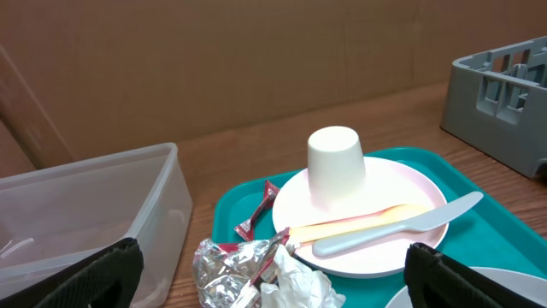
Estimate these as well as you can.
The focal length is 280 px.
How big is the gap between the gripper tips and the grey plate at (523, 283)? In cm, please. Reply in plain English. The gap is 22.7 centimeters.
